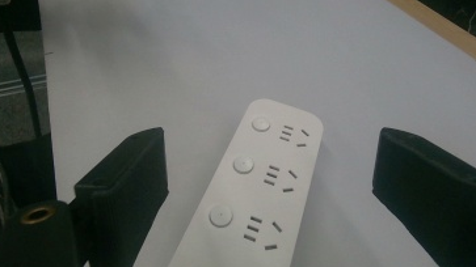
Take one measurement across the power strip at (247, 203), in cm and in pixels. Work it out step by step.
Actual span: about 6.6 cm
Edge pixels: (210, 185), (298, 229)
Span in the image = sqrt((298 - 210)^2 + (229 - 185)^2) = 98 px
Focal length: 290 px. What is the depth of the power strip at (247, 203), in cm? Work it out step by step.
Distance from the camera = focal length * actual span / span in the image = 290 * 6.6 / 98 = 19.5 cm
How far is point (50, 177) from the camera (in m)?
0.316
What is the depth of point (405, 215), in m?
0.085
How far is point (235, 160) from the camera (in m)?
0.212
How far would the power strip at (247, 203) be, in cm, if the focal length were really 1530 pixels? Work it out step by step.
Distance from the camera = focal length * actual span / span in the image = 1530 * 6.6 / 98 = 103.0 cm
